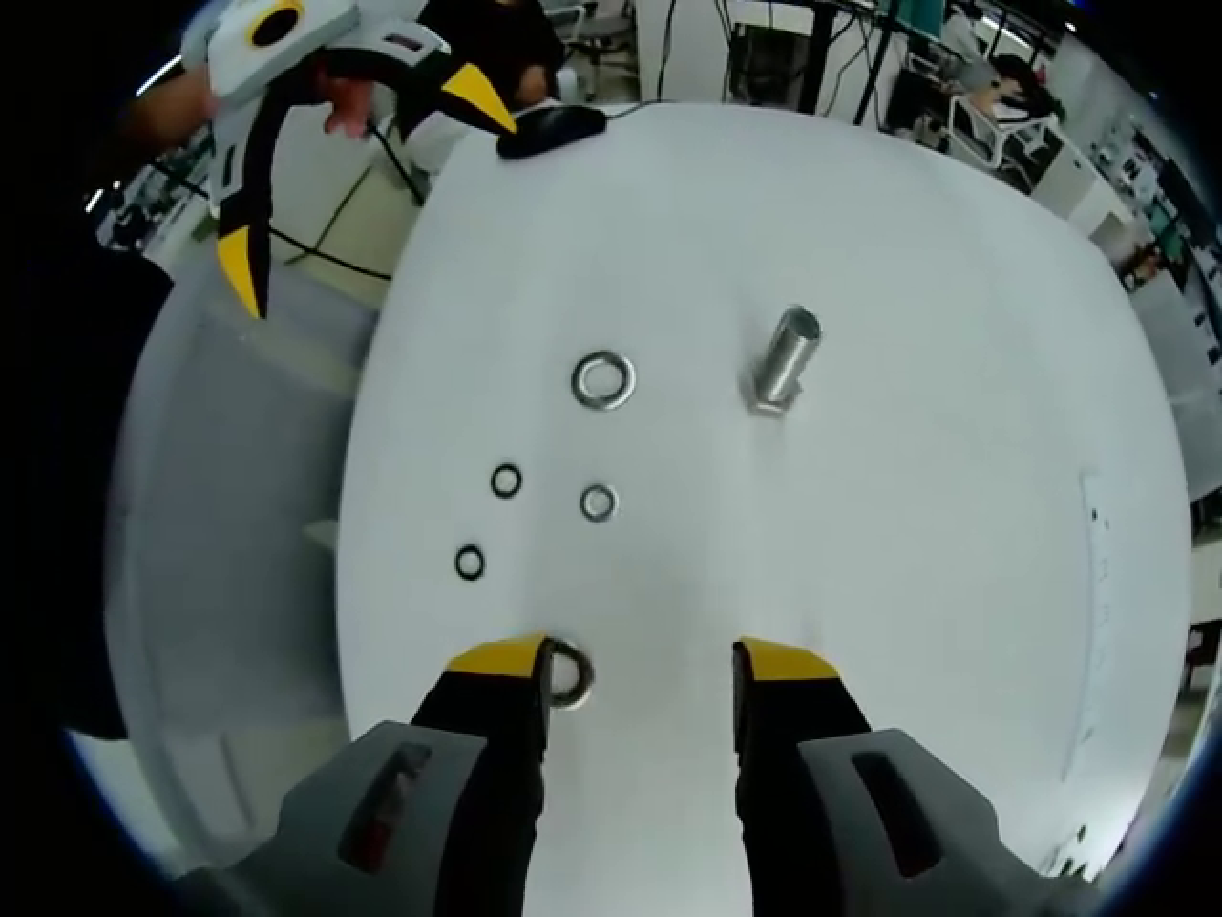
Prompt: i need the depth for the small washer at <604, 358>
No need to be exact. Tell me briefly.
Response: The small washer at <604, 358> lies at roughly 0.22 m from the camera.

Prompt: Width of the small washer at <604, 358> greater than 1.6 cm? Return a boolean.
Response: true

